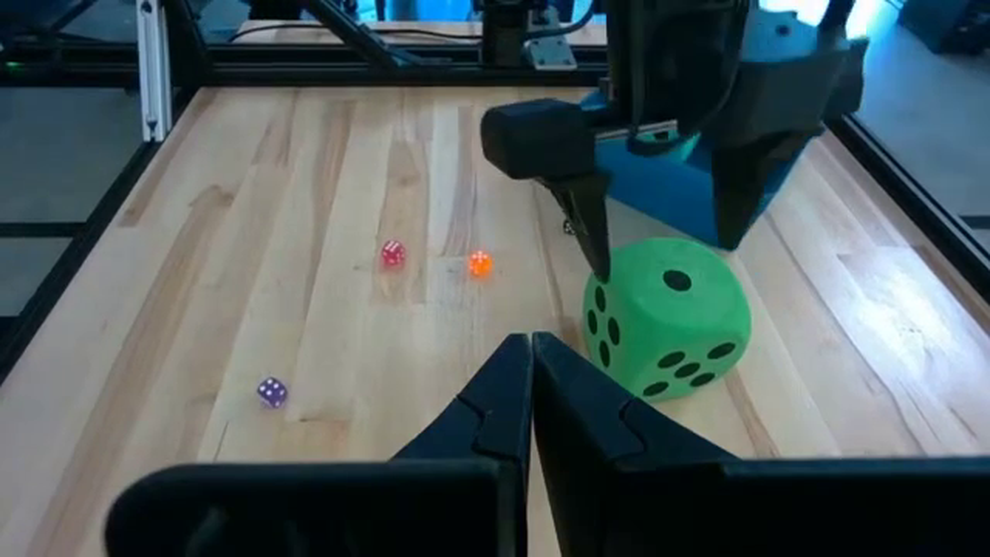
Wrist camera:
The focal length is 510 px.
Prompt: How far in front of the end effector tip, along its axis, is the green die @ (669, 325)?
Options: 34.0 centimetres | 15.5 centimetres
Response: 15.5 centimetres

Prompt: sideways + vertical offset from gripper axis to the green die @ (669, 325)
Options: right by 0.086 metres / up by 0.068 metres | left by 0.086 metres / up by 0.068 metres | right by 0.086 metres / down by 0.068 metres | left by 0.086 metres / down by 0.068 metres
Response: right by 0.086 metres / down by 0.068 metres

